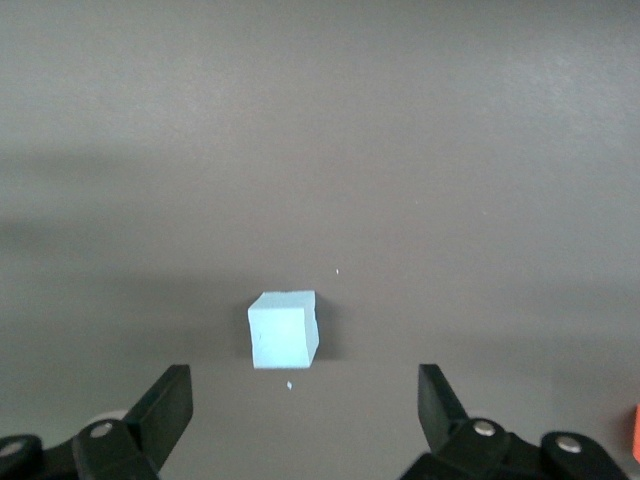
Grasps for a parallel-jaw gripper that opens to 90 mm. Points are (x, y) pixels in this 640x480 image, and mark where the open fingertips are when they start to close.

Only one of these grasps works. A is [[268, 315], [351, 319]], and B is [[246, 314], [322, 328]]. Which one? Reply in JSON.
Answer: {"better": "B", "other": "finger_hits_object"}

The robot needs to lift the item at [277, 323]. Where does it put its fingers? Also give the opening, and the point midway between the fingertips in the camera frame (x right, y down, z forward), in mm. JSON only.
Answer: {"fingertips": [[245, 325], [327, 330]], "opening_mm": 89, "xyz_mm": [-39, 91, 408]}

